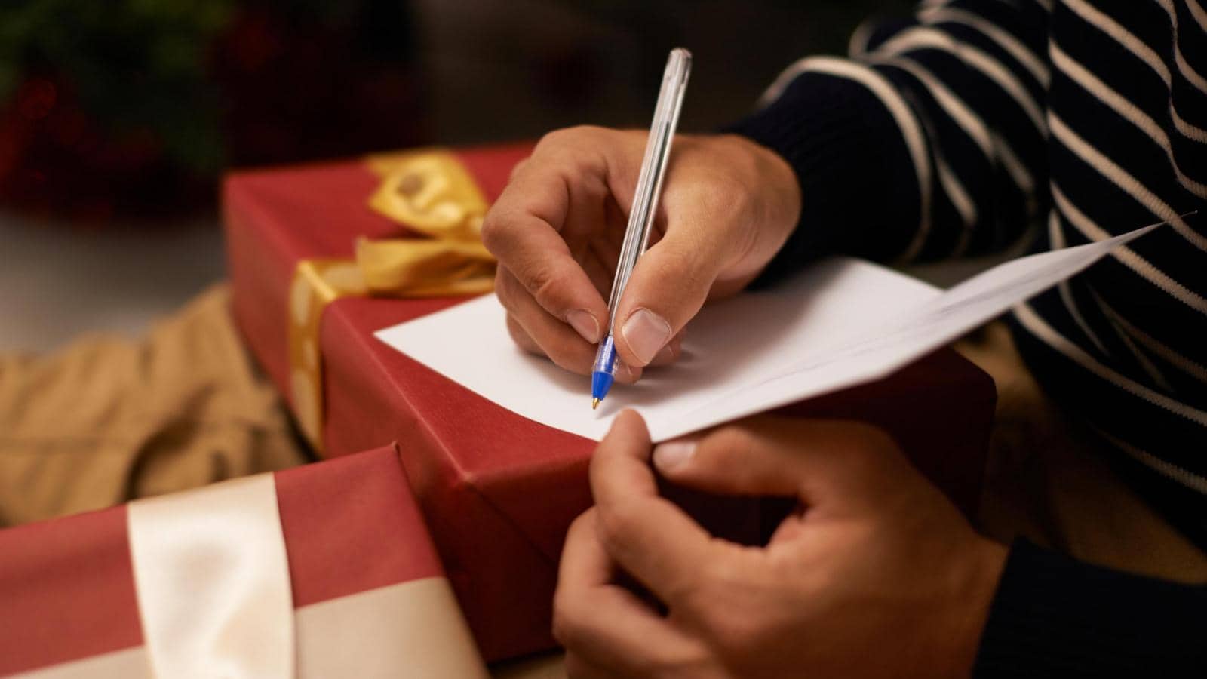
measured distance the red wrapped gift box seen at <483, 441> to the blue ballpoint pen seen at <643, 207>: 10.8 centimetres.
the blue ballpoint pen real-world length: 13.2 centimetres.
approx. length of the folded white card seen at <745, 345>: 27.4 centimetres.
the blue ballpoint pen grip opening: 0.8 centimetres.
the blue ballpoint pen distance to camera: 49.6 centimetres.
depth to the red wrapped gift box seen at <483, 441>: 44.7 centimetres.
